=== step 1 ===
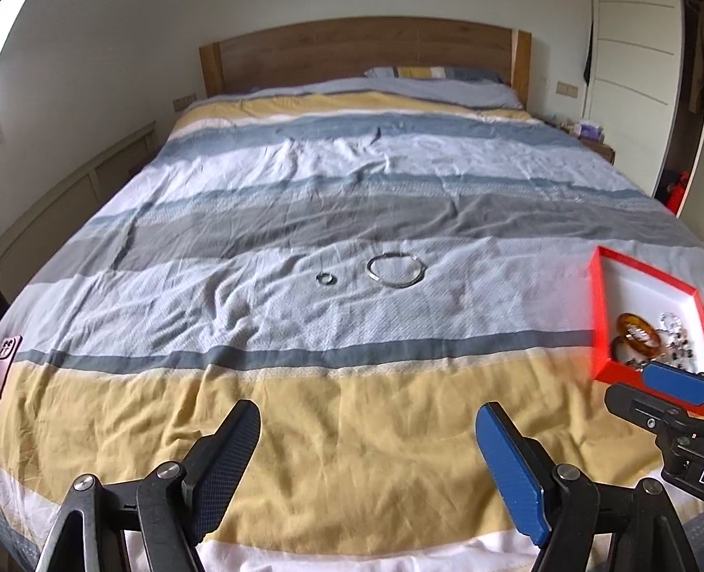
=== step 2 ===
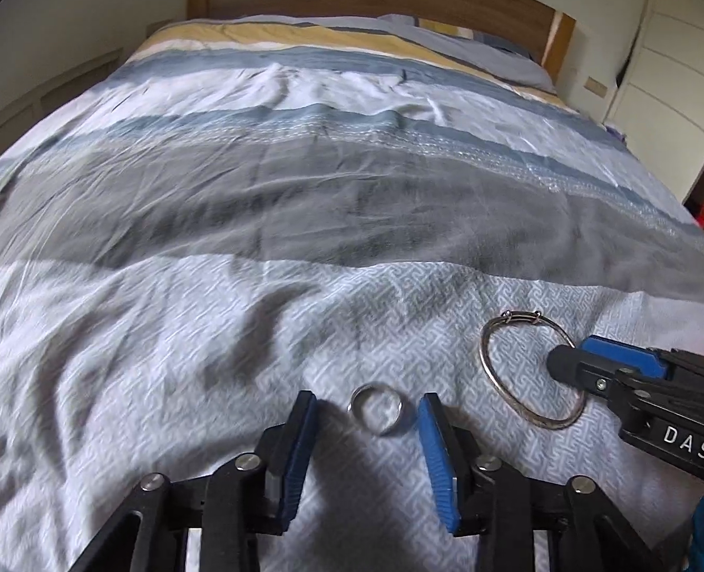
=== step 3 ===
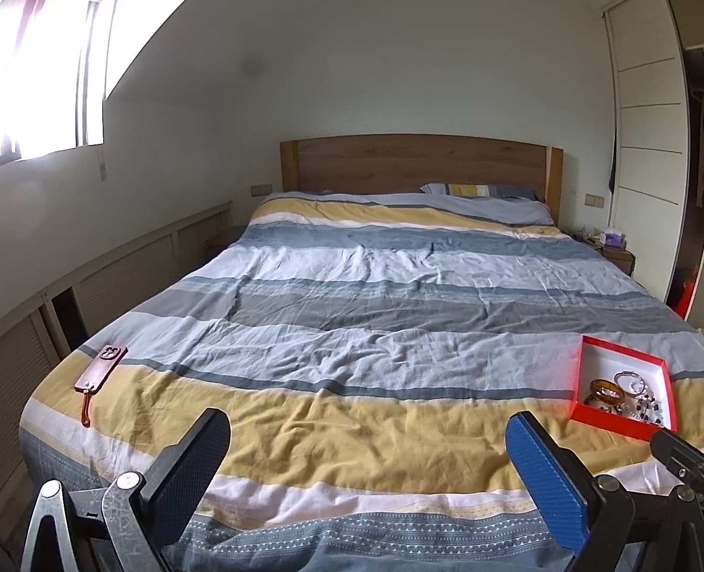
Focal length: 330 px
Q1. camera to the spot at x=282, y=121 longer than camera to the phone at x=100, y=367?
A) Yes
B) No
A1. A

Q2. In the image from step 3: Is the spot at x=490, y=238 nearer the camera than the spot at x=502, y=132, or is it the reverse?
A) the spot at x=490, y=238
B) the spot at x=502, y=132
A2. A

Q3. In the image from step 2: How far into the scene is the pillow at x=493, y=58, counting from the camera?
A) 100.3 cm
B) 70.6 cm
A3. A

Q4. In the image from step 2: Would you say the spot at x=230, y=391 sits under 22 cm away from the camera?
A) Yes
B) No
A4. A

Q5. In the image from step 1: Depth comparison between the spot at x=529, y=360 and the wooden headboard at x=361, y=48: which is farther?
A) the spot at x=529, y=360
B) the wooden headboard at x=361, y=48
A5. B

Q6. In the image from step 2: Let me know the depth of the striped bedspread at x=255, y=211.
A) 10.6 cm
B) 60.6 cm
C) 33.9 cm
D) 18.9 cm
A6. D

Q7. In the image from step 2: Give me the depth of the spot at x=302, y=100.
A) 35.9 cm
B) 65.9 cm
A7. A

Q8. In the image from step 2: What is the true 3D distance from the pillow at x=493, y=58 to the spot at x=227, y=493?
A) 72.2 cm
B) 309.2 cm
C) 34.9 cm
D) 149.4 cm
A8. D

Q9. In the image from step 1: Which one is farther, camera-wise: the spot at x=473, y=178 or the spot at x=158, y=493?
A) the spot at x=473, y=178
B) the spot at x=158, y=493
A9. A

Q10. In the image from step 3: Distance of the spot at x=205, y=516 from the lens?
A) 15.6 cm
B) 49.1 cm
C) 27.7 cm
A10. C

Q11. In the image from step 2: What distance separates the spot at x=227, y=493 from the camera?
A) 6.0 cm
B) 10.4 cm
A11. A

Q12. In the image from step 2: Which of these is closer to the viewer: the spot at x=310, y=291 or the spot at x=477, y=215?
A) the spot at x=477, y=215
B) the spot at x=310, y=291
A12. B

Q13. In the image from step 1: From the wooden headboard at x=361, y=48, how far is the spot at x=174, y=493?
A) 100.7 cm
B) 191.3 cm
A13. B

